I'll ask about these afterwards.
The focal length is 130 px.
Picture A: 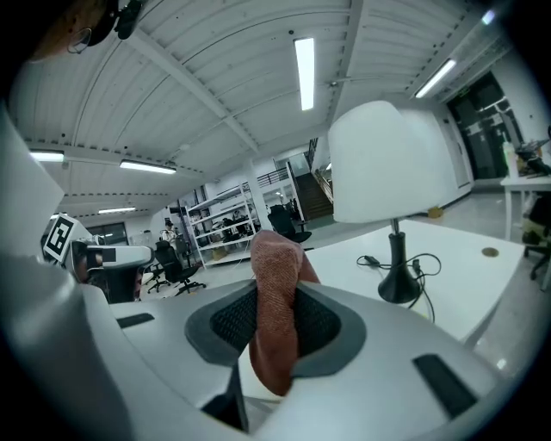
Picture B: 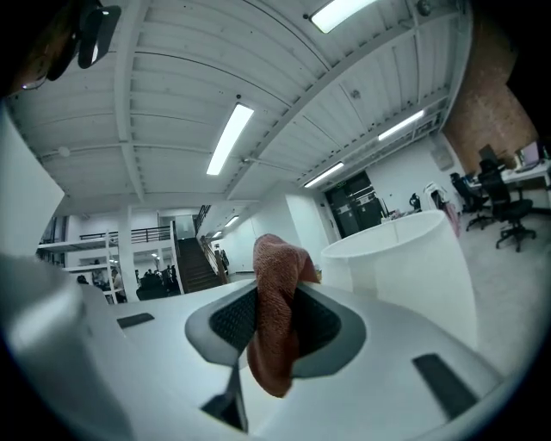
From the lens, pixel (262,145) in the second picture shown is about 2.12 m away.
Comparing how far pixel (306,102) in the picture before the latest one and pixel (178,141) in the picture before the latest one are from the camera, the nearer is pixel (306,102) in the picture before the latest one.
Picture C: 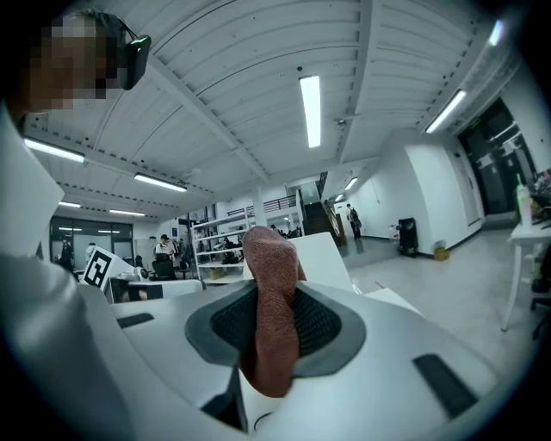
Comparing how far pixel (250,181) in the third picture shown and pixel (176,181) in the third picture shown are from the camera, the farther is pixel (250,181) in the third picture shown.
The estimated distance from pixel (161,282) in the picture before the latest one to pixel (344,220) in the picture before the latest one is 7.98 m.
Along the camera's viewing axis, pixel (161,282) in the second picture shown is 4.19 m out.
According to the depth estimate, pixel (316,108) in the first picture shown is 2.31 m from the camera.
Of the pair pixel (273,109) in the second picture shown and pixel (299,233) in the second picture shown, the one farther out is pixel (299,233) in the second picture shown.
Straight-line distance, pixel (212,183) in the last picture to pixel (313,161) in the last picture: 2.97 m.
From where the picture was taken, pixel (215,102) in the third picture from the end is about 1.45 m away.
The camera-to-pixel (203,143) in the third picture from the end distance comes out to 2.47 m.
